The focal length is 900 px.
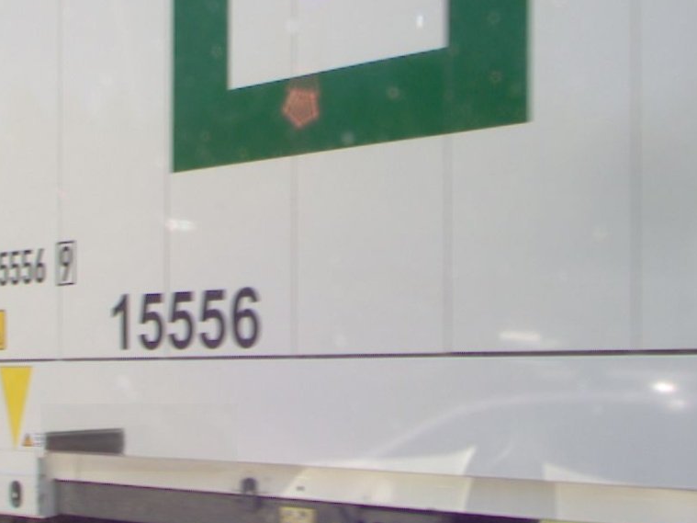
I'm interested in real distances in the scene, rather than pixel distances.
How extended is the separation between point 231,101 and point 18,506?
9.08ft

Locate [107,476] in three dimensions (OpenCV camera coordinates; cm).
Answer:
(-68, 58, 246)

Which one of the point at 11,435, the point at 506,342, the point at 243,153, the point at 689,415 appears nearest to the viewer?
the point at 689,415

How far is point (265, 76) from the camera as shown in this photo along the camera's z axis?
2379 mm

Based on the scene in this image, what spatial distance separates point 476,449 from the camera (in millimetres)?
2032

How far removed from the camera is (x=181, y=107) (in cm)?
248

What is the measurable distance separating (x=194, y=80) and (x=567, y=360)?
122cm

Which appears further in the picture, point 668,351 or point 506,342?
point 506,342

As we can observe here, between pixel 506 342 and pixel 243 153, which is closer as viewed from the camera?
pixel 506 342

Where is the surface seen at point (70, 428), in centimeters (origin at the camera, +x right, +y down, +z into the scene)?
(-82, 47, 255)

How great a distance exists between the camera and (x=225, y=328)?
2.36 m

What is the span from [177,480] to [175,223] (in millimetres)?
670

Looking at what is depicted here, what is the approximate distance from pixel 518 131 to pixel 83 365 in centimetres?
136

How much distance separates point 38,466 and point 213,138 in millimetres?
1083

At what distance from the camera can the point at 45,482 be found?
2583 millimetres

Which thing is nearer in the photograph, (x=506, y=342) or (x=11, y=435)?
(x=506, y=342)

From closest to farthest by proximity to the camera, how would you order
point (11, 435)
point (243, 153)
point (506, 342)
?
point (506, 342) → point (243, 153) → point (11, 435)

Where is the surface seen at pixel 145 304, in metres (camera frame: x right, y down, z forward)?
(-0.57, 0.11, 2.47)

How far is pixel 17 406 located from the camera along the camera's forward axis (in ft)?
8.62

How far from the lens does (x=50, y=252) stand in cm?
267

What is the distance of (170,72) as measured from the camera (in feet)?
8.23

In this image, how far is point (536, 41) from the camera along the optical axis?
80.3 inches

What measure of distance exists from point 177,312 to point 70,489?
0.65 meters
